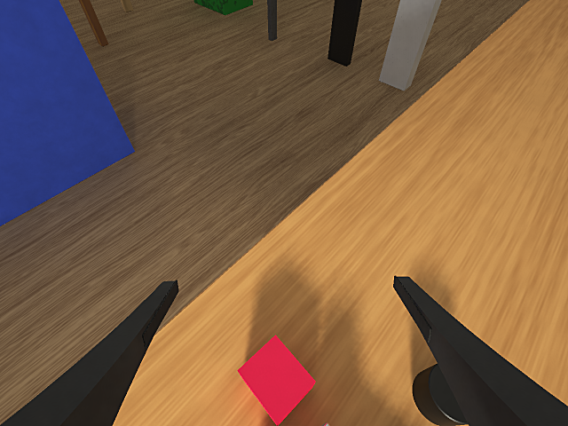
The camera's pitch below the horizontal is 53 degrees.
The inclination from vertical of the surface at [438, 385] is 90 degrees.
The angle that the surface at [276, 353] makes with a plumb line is 90 degrees.
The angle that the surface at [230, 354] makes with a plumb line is 90 degrees.
